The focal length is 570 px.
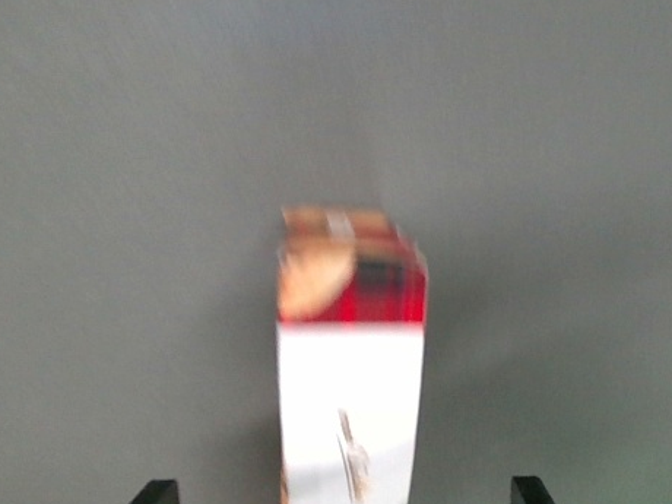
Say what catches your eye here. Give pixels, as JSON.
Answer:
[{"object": "box", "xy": [351, 424]}]

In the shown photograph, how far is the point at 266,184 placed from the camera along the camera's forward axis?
0.24 meters

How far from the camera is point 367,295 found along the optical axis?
7.08 inches

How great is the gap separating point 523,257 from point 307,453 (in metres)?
0.13

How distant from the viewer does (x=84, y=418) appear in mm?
260

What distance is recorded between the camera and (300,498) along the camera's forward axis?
0.638 feet

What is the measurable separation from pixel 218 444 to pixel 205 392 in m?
0.03

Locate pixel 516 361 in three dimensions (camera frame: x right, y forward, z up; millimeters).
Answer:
(85, 258, -52)

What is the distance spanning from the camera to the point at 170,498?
0.463 feet

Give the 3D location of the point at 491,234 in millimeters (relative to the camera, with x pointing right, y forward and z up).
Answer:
(68, 245, 8)

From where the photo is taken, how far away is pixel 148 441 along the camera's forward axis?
263 mm

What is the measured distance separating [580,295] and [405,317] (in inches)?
4.49

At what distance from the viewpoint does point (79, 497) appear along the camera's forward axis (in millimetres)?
268

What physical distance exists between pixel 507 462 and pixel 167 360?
0.17 m

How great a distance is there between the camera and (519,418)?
26.4 cm

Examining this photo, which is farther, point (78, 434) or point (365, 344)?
point (78, 434)

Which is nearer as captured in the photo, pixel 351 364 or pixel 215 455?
pixel 351 364
